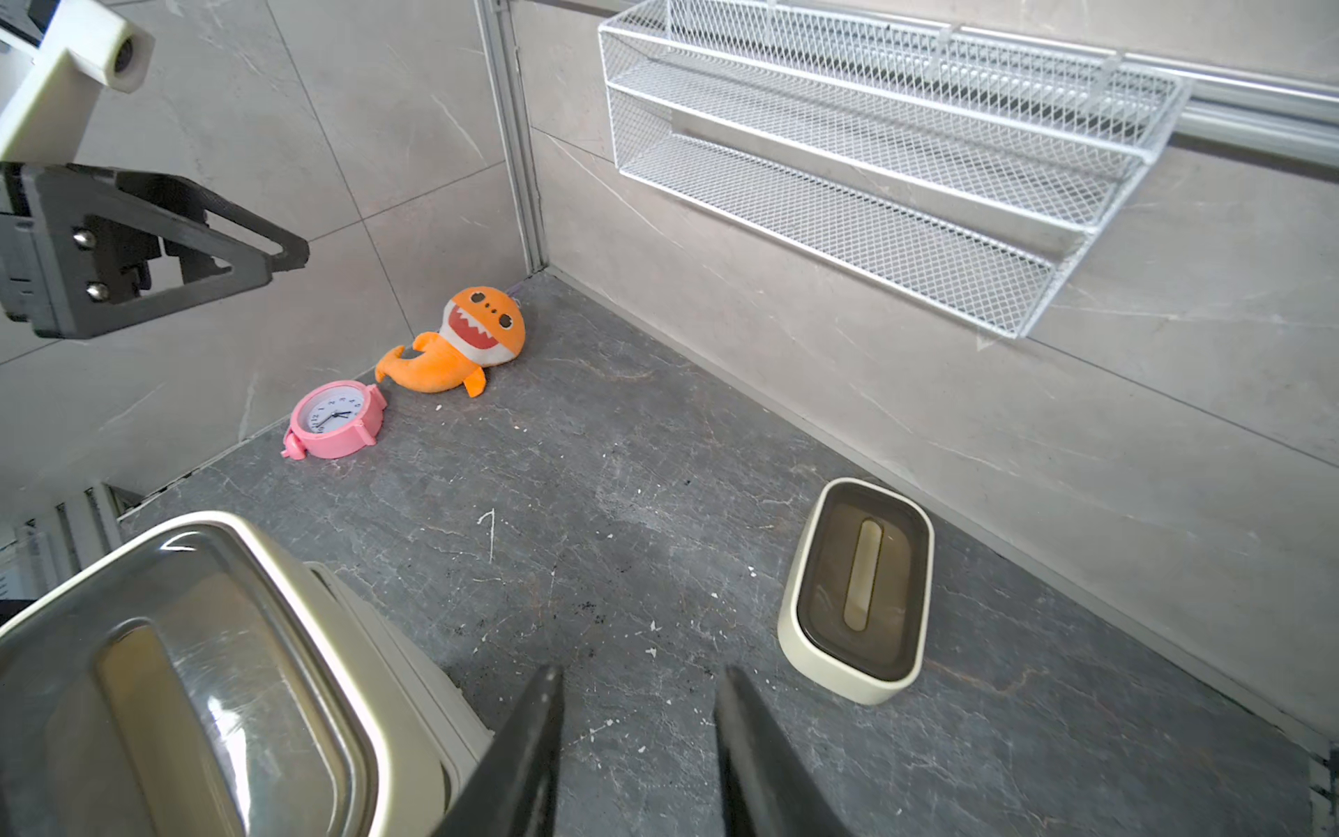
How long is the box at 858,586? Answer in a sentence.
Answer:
Based on the photo, the length of the box at 858,586 is estimated at 204 millimeters.
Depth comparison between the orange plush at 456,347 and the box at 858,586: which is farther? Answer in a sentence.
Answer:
Between the orange plush at 456,347 and the box at 858,586, the more distant from the lens is the orange plush.
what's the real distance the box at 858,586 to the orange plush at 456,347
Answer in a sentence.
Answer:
Measured point to point, the box at 858,586 and the orange plush at 456,347 are 592 millimeters apart.
